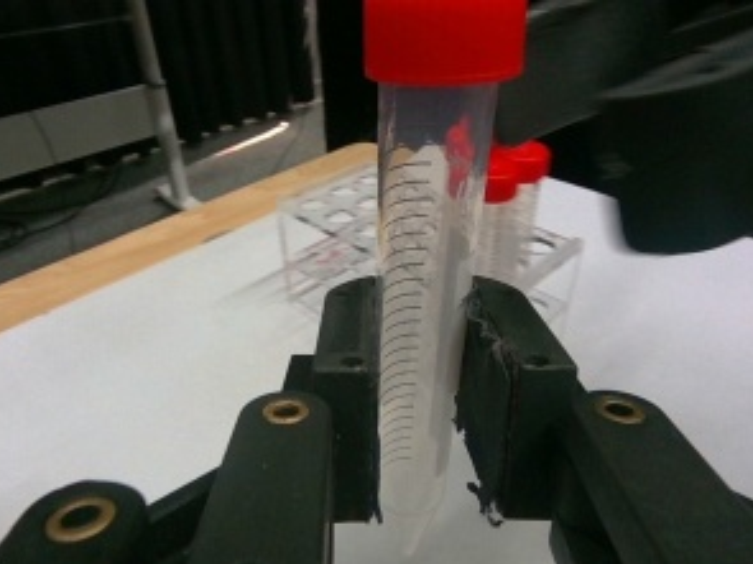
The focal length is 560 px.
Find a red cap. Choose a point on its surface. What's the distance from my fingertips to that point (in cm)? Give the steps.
Where the fingertips would meet: pixel (414, 343), depth ≈ 11.4 cm
Red cap: pixel (437, 42), depth ≈ 6.5 cm
Ahead = object depth - fingertip depth = 6.5 - 11.4 = -4.9 cm
Right of the fingertips ≈ -0.1 cm
Down from the fingertips ≈ -3.9 cm
Total distance = √(ahead² + right² + down²) = √((-4.9)² + (-0.1)² + (-3.9)²) = 6.3 cm
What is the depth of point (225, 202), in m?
0.528
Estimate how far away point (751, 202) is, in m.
0.070
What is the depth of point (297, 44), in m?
2.406
